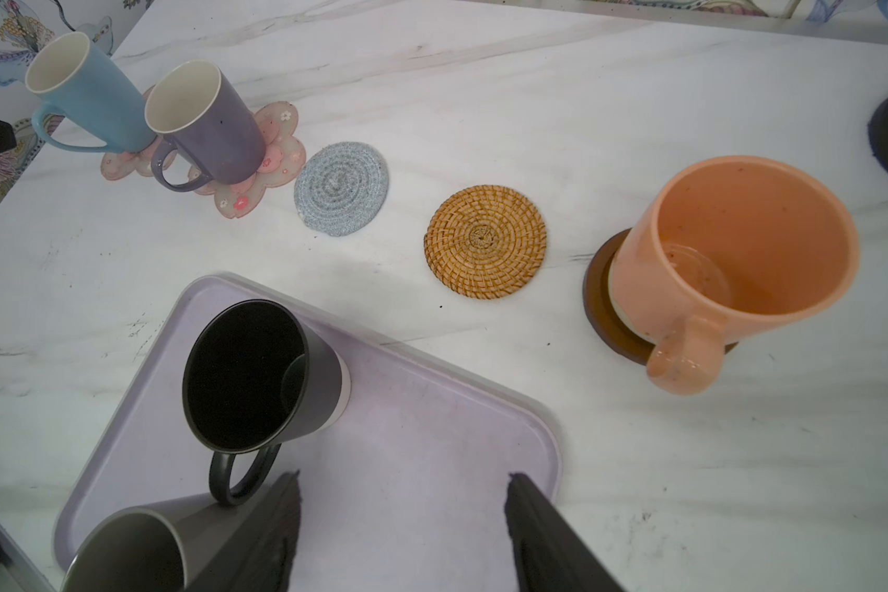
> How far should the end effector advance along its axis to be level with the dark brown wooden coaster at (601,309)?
0.182 m from the fingertips.
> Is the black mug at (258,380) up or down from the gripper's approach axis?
It's down in the gripper's frame.
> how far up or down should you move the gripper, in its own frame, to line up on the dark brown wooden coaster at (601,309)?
Move 0.041 m down.
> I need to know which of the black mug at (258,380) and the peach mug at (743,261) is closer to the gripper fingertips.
The closer one is the black mug.
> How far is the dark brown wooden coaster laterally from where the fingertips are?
That's 0.154 m right.
